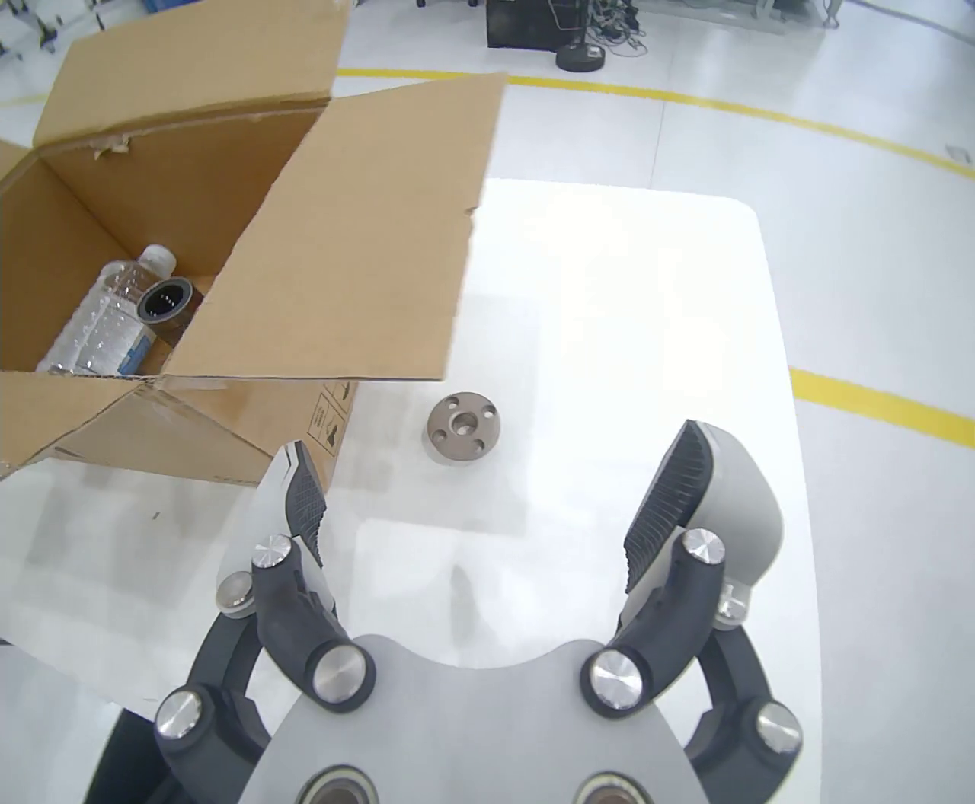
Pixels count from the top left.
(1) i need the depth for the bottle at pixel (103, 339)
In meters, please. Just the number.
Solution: 0.320
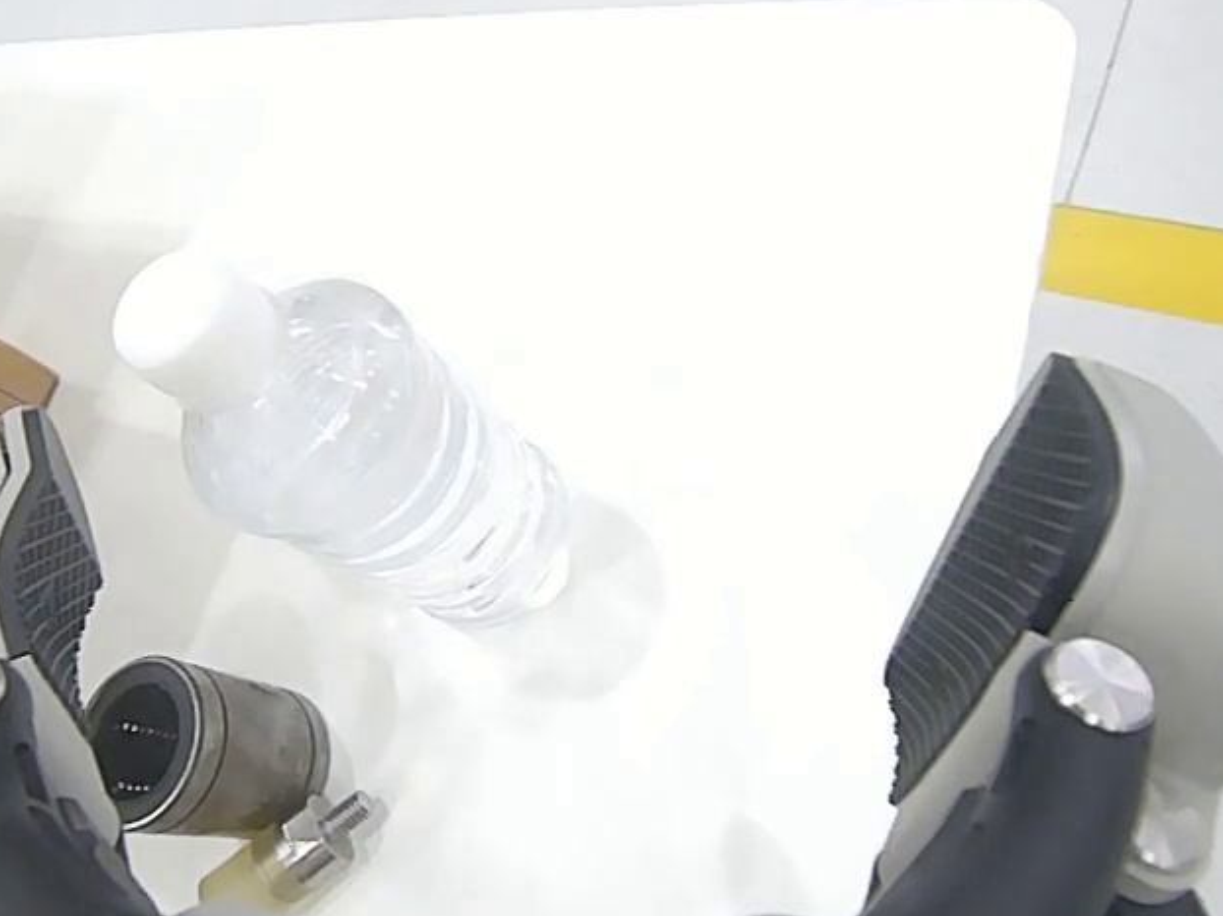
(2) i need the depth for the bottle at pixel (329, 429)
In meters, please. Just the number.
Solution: 0.219
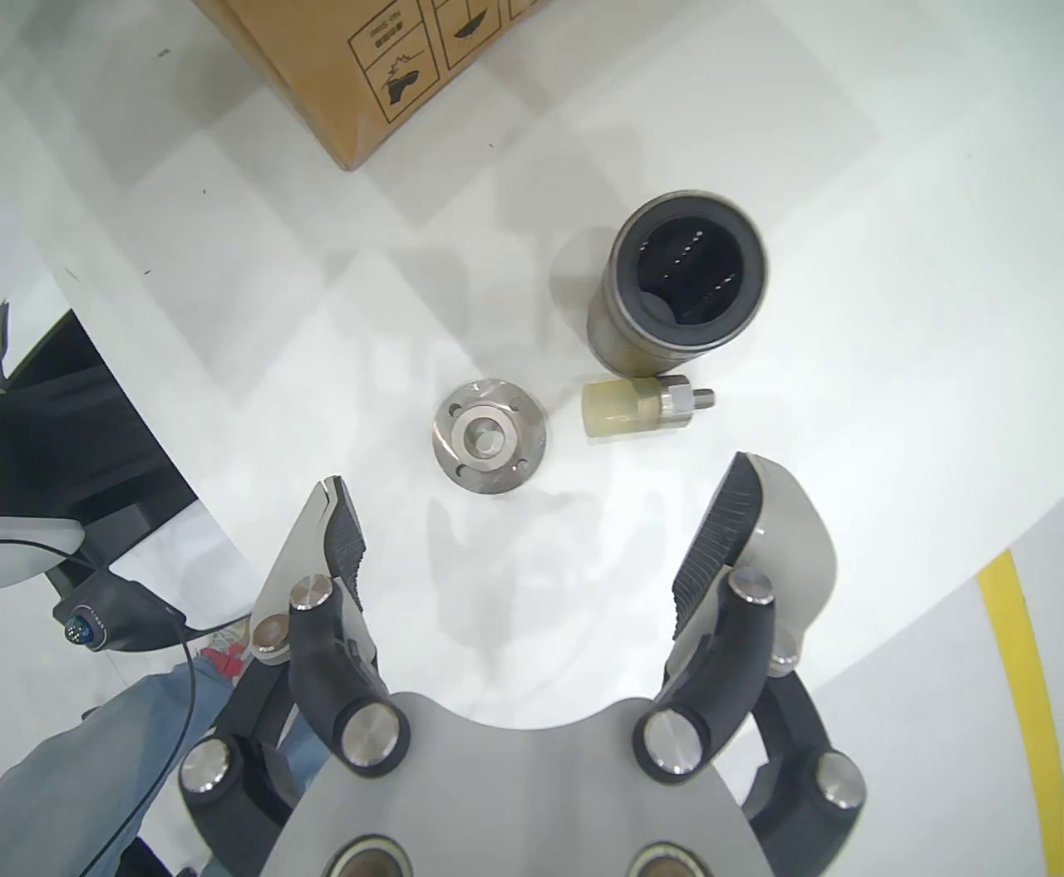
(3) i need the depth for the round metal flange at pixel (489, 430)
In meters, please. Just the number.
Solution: 0.209
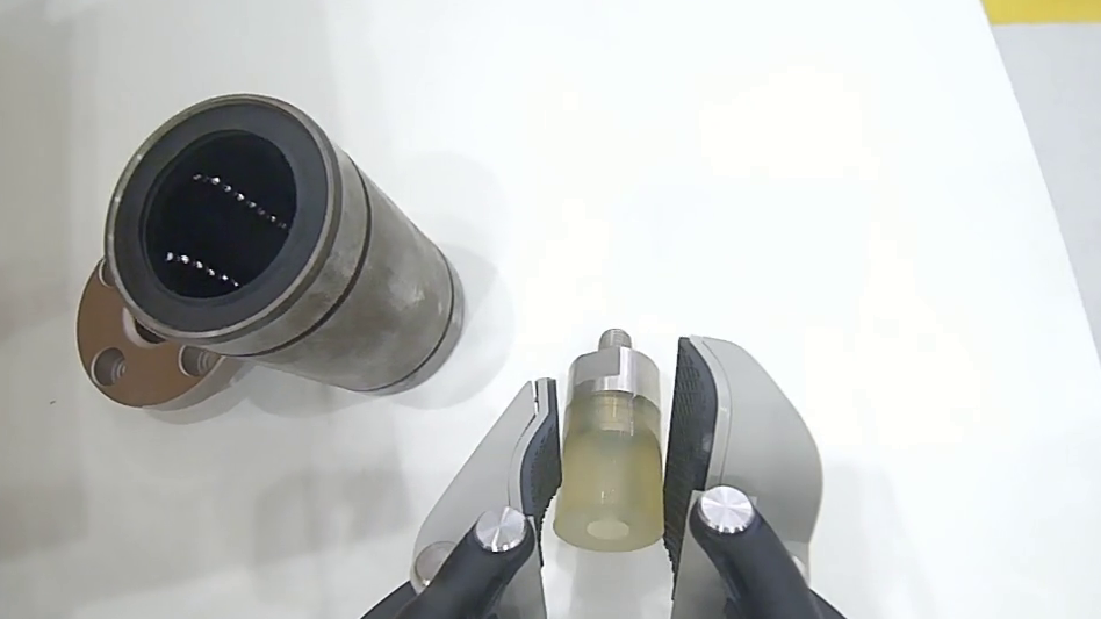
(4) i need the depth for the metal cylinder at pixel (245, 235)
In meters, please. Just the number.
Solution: 0.140
